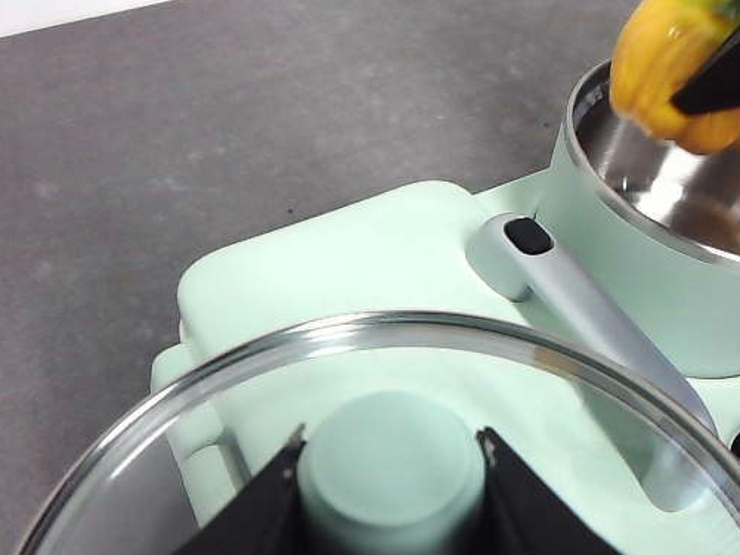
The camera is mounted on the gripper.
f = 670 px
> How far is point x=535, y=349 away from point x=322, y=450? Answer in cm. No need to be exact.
9 cm
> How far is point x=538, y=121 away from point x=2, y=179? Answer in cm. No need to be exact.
40 cm
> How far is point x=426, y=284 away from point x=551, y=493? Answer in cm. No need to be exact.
23 cm
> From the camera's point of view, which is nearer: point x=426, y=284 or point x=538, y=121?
point x=426, y=284
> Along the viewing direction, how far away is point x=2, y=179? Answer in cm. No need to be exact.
47 cm
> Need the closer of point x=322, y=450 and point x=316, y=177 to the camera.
point x=322, y=450
